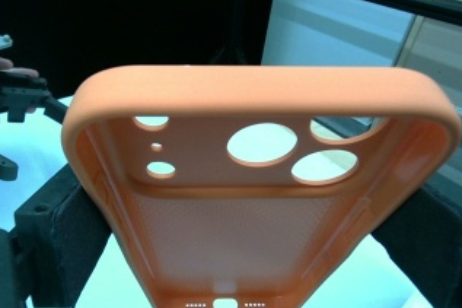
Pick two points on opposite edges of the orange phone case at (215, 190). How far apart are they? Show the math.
Real span ≈ 7.1 cm
Edge pixels: (86, 190), (416, 190)
Apparent span = 416 - 86 = 330 px
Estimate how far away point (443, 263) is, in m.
0.068
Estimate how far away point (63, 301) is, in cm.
7.0
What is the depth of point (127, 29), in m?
1.212
